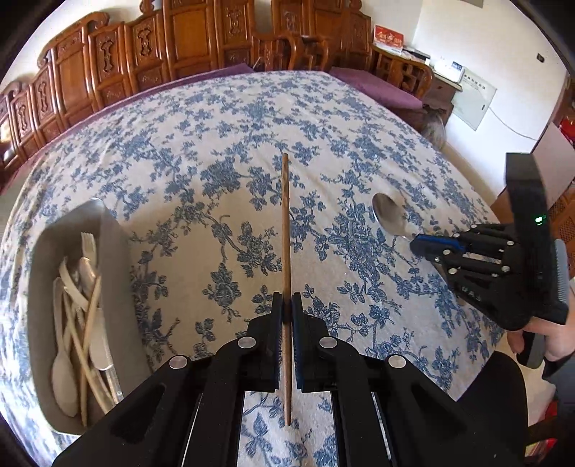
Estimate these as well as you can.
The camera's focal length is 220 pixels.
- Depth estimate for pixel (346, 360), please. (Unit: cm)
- 6.9 centimetres
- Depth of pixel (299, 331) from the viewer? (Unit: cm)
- 8.8 centimetres
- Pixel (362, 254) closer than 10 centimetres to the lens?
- No
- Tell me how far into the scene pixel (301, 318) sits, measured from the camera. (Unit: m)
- 0.097 metres
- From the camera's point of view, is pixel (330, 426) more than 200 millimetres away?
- No
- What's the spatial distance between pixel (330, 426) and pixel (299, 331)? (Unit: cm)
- 11.2 centimetres
